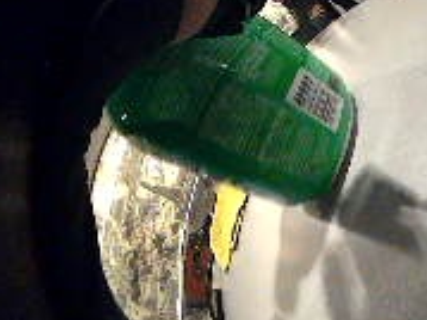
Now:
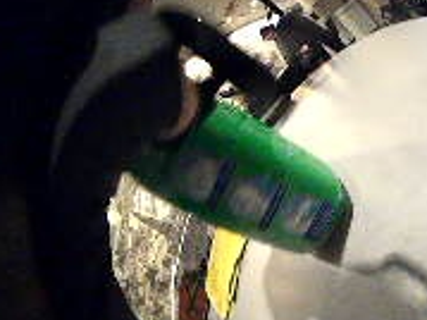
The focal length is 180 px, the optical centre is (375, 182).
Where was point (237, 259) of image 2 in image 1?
[239, 208]
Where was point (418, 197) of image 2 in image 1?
[424, 147]
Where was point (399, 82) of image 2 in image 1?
[414, 35]
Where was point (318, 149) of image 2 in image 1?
hidden
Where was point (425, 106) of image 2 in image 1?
out of view
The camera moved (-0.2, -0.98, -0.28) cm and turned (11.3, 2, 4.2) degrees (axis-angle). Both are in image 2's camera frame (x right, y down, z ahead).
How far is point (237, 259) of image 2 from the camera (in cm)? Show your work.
In image 1: (239, 208)
Lens distortion: too large to triangulate
Depth by eye: about 20.9 cm
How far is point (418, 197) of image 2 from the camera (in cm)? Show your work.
In image 1: (424, 147)
Lens distortion: small
Without the rotation = (424, 147) rotated by (-11.3, -2, -4.2) degrees = (415, 180)
Parallax in y = 180 - 197 = -17 px
Pixels from centre = 180 - 182 = -2 px
Depth = (focal length * move down - pixels from centre * move ahead) / parallax = (180 * (-0.98) - (-2) * (-0.28)) / (-17) = (-176.4 - 0.56) / (-17) = -176.96 / (-17) = 10.4 cm
